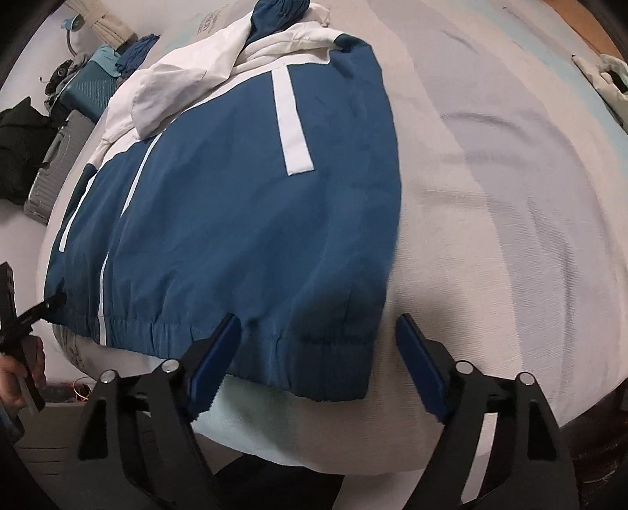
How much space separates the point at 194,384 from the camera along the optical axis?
0.064 meters

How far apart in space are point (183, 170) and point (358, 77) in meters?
0.174

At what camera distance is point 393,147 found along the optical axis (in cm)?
13.8

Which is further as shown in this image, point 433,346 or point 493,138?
point 493,138

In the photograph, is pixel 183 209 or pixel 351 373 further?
pixel 183 209

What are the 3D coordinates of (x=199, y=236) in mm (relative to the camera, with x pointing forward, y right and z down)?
(149, -83, -13)

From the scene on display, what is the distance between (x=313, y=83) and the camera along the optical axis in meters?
0.178

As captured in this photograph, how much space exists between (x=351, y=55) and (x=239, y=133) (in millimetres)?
146

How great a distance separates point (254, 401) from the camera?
0.431ft

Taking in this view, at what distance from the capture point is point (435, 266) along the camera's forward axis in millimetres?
133

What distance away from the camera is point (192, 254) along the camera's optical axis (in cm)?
14.6

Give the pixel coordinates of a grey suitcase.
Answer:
(54, 165)

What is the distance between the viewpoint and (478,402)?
0.170 ft

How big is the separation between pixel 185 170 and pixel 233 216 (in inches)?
3.19

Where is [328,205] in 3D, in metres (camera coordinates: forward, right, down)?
(0.137, 0.004, -0.028)

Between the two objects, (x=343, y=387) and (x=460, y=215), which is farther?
(x=460, y=215)

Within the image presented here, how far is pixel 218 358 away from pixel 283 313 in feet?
0.157

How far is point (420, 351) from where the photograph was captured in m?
0.084
